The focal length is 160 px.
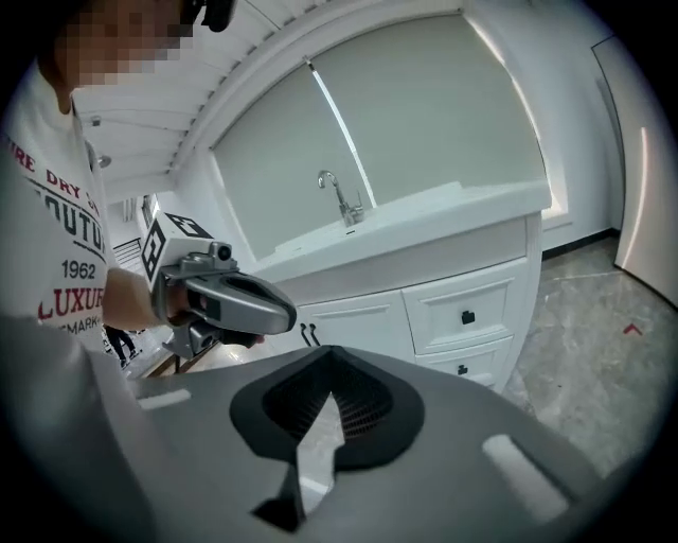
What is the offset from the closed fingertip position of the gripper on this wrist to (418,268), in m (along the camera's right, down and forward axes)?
(0.179, -0.049, 0.212)

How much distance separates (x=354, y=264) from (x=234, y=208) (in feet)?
7.607

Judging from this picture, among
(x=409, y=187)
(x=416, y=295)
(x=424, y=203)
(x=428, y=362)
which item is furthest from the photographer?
(x=409, y=187)

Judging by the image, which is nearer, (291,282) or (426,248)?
(426,248)

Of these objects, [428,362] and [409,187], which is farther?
[409,187]

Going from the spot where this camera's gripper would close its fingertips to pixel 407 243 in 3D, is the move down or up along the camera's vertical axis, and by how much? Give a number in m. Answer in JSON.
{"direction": "up", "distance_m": 0.096}

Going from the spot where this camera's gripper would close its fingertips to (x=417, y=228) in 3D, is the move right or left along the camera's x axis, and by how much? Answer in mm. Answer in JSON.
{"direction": "right", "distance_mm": 147}

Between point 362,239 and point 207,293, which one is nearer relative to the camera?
point 207,293

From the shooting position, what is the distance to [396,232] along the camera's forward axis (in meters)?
0.273

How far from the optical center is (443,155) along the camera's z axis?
1.038 metres

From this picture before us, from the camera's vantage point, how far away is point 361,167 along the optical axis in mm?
1296

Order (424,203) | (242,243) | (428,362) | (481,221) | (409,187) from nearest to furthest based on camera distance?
(481,221) < (428,362) < (424,203) < (409,187) < (242,243)

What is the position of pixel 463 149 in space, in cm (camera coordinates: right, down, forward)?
(105.3, -98.8, 95.1)

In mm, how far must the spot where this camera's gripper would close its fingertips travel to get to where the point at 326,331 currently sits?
401

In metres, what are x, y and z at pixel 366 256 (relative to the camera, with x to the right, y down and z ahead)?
(0.055, -0.021, 0.311)

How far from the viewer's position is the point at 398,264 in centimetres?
32.6

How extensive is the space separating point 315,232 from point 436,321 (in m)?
0.713

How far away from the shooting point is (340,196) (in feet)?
2.351

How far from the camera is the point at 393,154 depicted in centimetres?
116.9

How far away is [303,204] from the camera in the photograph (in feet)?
5.303

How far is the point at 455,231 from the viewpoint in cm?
23.8

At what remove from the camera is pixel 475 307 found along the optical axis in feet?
1.006

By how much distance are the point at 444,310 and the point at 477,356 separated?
0.233 metres

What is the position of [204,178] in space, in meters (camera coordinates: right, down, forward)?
(-1.827, -1.214, 1.661)

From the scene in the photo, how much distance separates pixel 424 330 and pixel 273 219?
6.222 feet

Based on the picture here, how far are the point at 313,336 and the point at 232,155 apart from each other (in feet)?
7.882

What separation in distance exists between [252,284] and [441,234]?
0.297 metres
